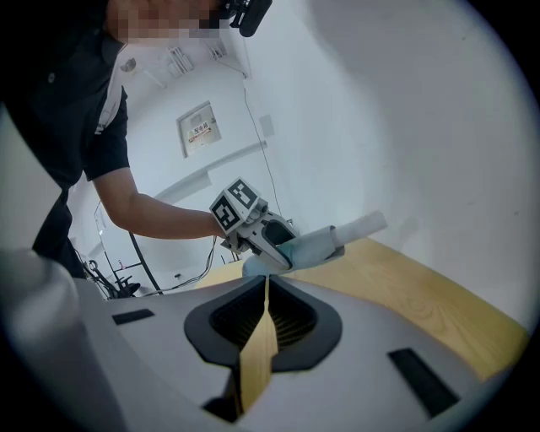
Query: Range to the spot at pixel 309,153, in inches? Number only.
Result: 21.3
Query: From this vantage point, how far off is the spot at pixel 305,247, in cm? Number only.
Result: 22.0
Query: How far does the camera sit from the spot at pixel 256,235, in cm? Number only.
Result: 23.4
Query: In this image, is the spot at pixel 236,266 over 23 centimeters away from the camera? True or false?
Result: True
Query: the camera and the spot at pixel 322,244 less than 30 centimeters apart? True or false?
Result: True
